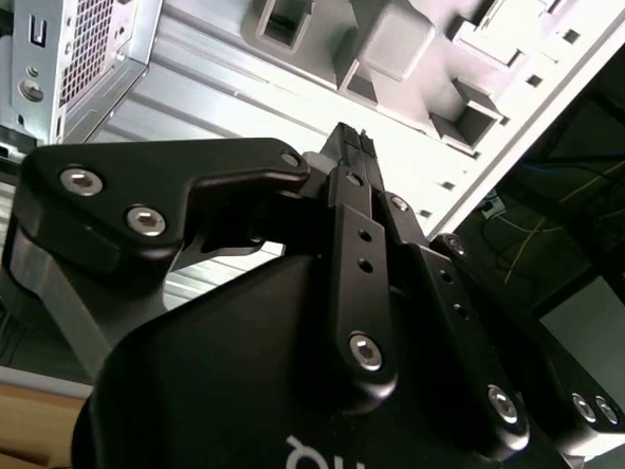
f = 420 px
1. whats closer to the camera pixel x=421, y=254 or pixel x=424, y=141
1) pixel x=424, y=141
2) pixel x=421, y=254
2)
2. What's the distance to pixel x=322, y=119 from the camera position?
1) 196mm
2) 369mm
2)
3. Is the separation between pixel x=377, y=289 and the camera under 35mm?
1) Yes
2) No
2)
4. Tell me which of pixel x=222, y=162 and pixel x=263, y=35 is more distant from the lens.
1) pixel x=222, y=162
2) pixel x=263, y=35
2)
